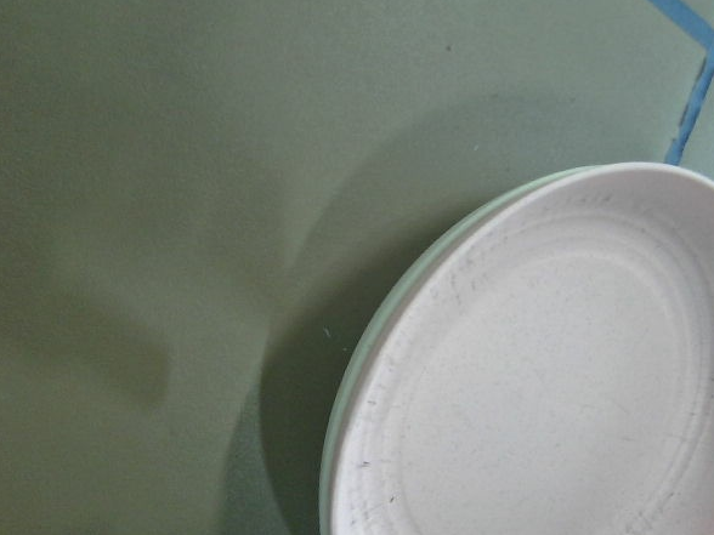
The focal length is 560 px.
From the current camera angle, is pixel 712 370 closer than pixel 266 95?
No

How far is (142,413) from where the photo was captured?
0.596 ft

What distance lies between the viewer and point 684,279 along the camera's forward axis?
0.25 meters

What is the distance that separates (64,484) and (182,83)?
12.9 cm

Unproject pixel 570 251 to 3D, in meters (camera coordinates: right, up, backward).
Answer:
(0.086, 0.006, -0.226)

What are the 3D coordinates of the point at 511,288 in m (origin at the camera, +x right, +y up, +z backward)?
(0.060, -0.008, -0.220)

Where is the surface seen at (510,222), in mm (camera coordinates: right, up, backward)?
(54, 16, -200)

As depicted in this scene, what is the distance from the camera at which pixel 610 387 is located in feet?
0.84

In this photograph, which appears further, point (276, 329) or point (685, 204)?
point (685, 204)

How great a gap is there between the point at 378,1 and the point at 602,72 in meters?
0.10

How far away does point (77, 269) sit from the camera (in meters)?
0.17

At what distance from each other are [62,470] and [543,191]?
0.578 ft

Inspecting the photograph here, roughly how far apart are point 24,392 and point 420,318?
125 mm

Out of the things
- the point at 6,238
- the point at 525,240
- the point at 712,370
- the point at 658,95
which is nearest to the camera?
the point at 6,238

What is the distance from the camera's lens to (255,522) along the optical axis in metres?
0.21

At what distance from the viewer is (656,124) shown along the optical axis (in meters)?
0.25

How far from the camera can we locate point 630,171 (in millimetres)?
206

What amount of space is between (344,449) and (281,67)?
124 mm

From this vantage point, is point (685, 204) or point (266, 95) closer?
point (266, 95)

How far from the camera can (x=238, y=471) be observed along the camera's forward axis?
0.656 ft

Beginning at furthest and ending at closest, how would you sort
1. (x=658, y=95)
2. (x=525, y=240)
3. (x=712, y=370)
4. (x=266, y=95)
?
(x=712, y=370)
(x=658, y=95)
(x=525, y=240)
(x=266, y=95)

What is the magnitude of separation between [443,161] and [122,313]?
122 mm

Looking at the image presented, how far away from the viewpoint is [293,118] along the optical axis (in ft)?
0.60
